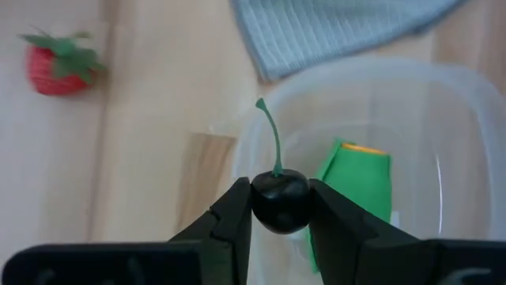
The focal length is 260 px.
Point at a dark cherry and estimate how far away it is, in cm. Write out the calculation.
Location: (281, 194)
Edge pixels: (280, 173), (284, 233)
Apparent size = √((284 − 280)² + (233 − 173)²) = 60 px
Physical size ≈ 2.2 cm
Distance = focal length × physical size ÷ apparent size = 260 × 2.2 ÷ 60 = 9.5 cm
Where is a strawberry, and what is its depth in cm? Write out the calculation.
Location: (64, 66)
Edge pixels: (60, 38), (69, 93)
Apparent size = √((69 − 60)² + (93 − 38)²) = 56 px
Physical size ≈ 3.0 cm
Distance = focal length × physical size ÷ apparent size = 260 × 3.0 ÷ 56 = 13.9 cm
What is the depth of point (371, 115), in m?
0.196
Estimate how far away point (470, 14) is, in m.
0.207
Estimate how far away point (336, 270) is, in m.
0.072
